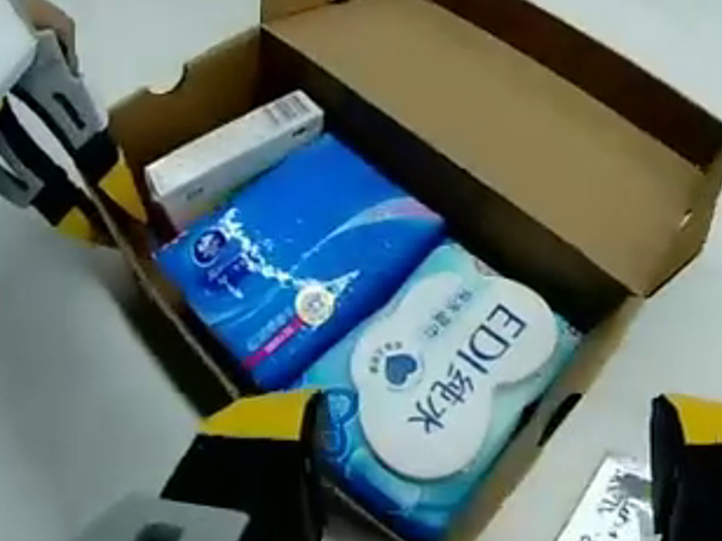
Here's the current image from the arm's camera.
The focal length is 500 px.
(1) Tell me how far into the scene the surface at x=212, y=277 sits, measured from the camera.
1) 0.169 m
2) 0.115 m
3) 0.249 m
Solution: 3) 0.249 m
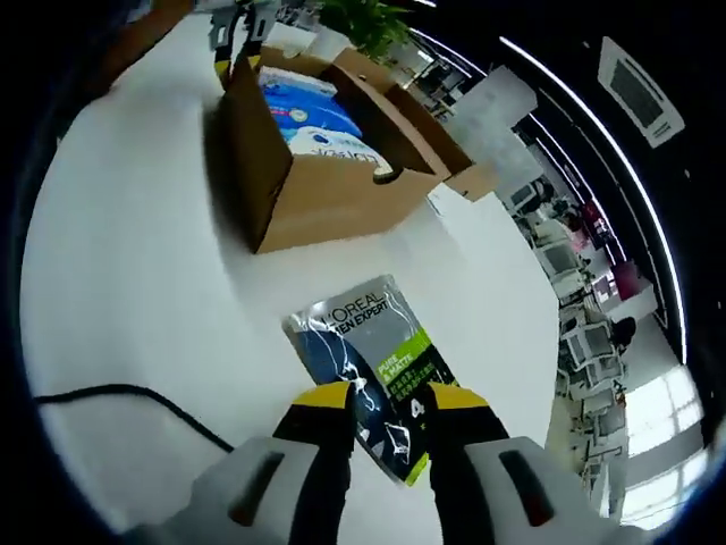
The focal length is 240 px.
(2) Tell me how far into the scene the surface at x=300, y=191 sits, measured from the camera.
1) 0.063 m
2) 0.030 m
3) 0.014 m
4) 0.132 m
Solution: 4) 0.132 m
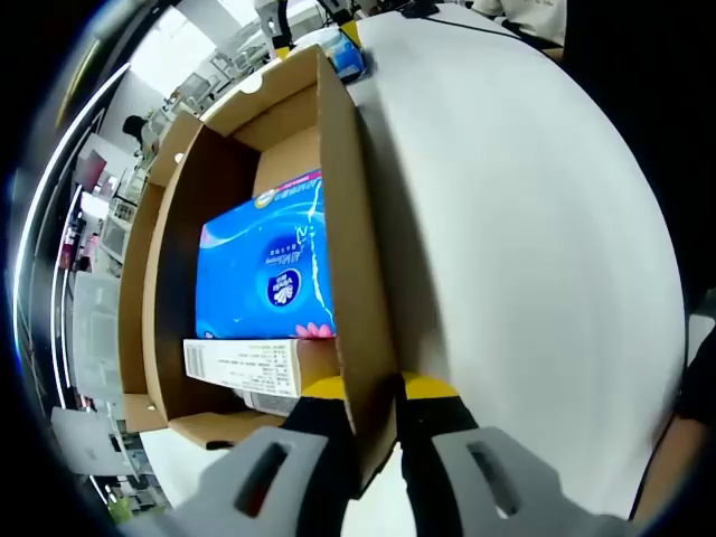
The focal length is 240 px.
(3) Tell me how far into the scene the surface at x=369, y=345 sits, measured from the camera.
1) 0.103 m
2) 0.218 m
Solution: 1) 0.103 m
